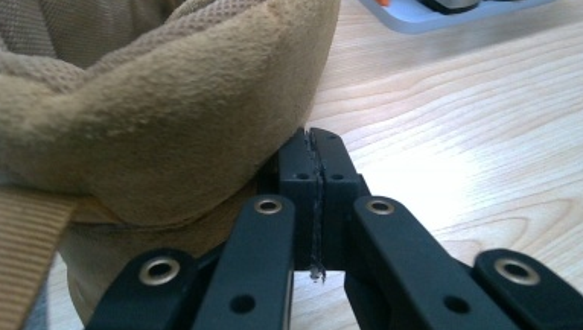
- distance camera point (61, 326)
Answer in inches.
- 5.7 in
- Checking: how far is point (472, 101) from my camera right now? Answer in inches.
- 10.3 in
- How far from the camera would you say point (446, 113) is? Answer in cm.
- 25.1 cm
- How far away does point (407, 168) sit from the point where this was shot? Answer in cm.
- 21.8 cm
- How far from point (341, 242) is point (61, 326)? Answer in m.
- 0.141 m
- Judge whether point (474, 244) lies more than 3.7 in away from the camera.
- yep
